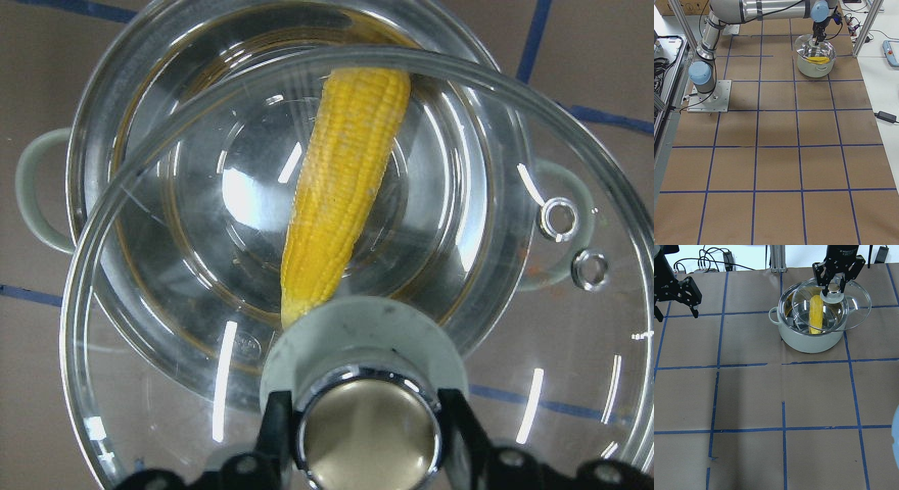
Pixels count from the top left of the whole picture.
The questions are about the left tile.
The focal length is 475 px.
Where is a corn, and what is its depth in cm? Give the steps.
Position in the image: (342, 194)
Edges: (297, 186), (372, 206)
Apparent size = sqrt((372 - 297)^2 + (206 - 186)^2) = 78 px
True size ≈ 4.7 cm
Depth = focal length * true size / apparent size = 475 * 4.7 / 78 = 28.6 cm
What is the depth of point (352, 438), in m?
0.131
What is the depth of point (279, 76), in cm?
18.0
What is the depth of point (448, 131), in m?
0.285
